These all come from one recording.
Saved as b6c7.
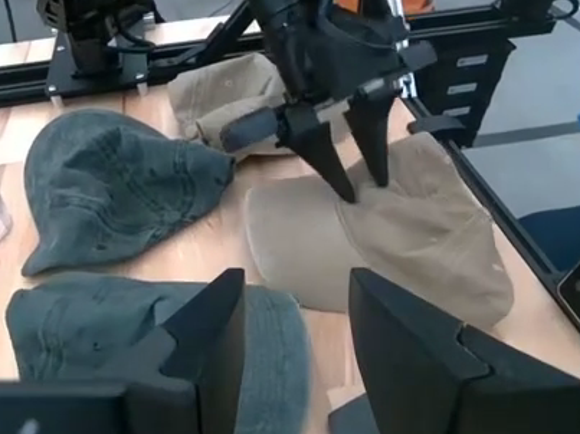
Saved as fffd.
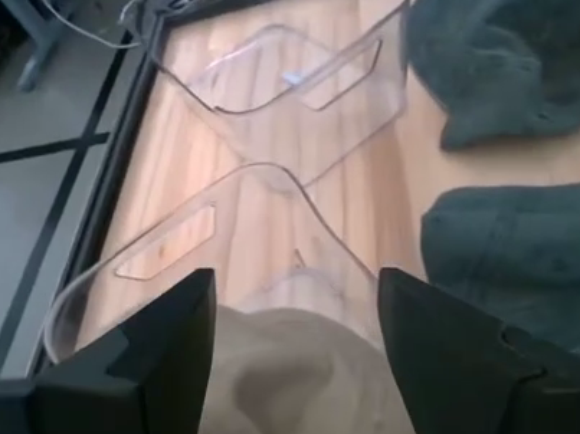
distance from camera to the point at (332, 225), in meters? 0.367 m
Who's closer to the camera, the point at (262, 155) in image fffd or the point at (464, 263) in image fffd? The point at (464, 263) in image fffd
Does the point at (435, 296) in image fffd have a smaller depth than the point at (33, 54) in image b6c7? Yes
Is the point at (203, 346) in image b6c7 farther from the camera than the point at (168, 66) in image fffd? No
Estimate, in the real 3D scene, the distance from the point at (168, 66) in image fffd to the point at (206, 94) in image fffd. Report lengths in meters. 0.091 m
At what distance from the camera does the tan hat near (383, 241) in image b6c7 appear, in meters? 0.364 m
